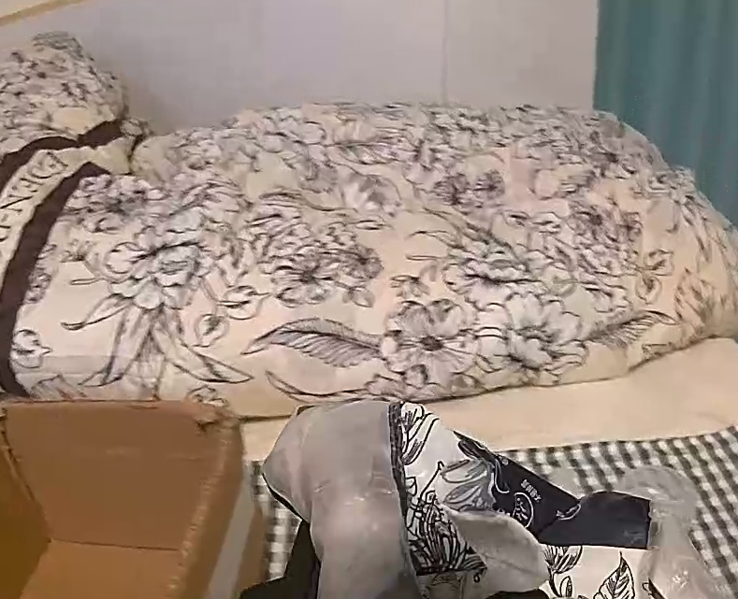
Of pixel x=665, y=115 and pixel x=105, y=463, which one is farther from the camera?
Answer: pixel x=665, y=115
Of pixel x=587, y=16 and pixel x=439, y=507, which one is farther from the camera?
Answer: pixel x=587, y=16
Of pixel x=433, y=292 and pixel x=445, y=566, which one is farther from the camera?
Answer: pixel x=433, y=292
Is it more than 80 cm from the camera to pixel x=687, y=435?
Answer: No.
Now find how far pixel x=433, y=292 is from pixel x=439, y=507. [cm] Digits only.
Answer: 52.8
